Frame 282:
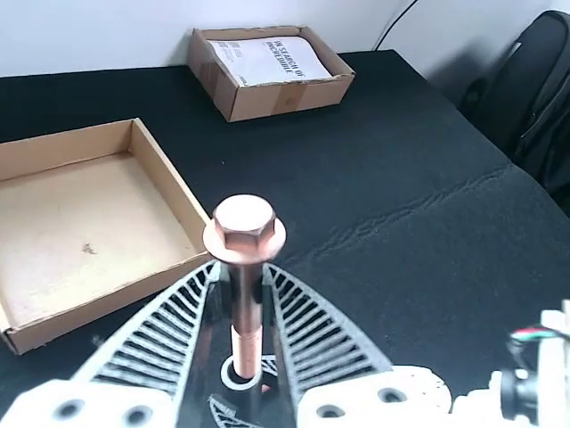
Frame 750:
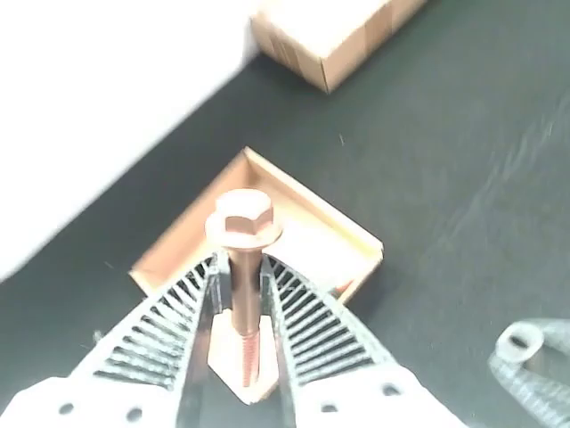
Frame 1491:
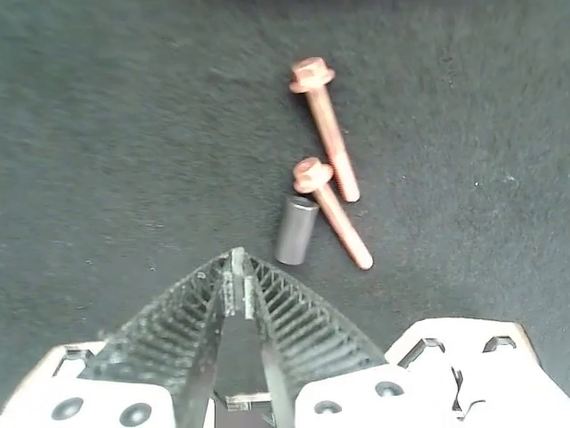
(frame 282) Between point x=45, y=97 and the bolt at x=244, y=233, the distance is 16.1 inches.
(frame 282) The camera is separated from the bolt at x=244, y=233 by 4.2 inches.
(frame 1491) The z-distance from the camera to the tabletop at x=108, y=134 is 7.5 inches.
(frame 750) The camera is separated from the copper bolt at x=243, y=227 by 4.4 inches.
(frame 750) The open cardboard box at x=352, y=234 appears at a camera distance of 14.4 inches.
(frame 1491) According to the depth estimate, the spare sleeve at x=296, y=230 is 8.3 inches from the camera.
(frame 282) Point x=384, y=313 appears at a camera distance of 15.6 inches.
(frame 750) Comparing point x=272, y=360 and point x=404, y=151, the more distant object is point x=404, y=151.
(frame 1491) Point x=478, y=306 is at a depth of 9.5 inches.
